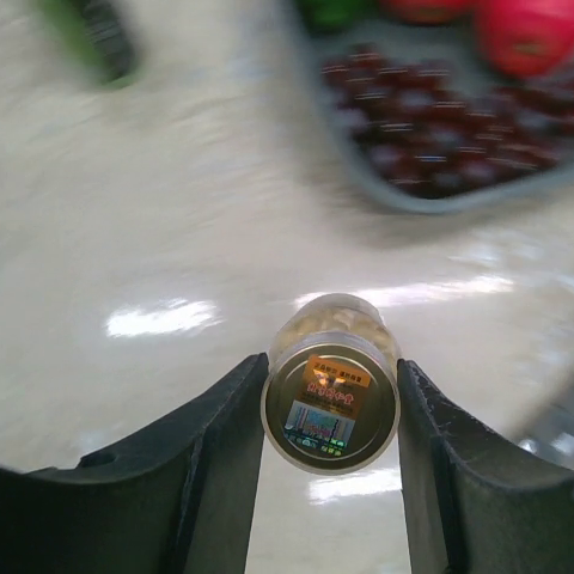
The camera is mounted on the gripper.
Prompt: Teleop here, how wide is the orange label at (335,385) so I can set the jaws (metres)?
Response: Probably around 0.018 metres.

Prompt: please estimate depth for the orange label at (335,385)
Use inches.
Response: Estimated at 5.2 inches.

